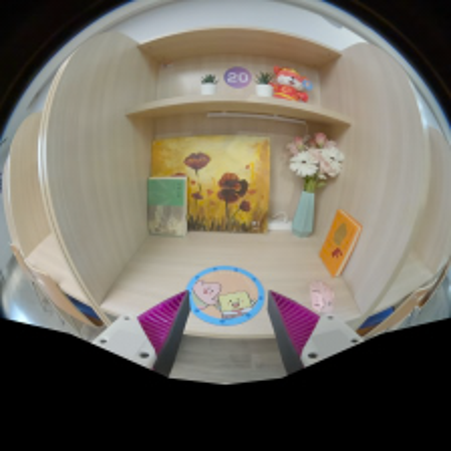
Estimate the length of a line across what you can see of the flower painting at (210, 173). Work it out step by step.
Physical span: about 39.4 cm
Edge pixels: (210, 135), (210, 230)
Apparent span = 230 - 135 = 95 px
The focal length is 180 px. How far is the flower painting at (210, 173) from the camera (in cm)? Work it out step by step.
Distance = focal length * physical span / apparent span = 180 * 39.4 / 95 = 74.7 cm
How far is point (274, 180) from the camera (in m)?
0.748
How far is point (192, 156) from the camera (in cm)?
66.9
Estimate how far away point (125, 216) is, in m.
0.539
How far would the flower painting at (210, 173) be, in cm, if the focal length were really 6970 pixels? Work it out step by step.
Distance = focal length * physical span / apparent span = 6970 * 39.4 / 95 = 2890.7 cm
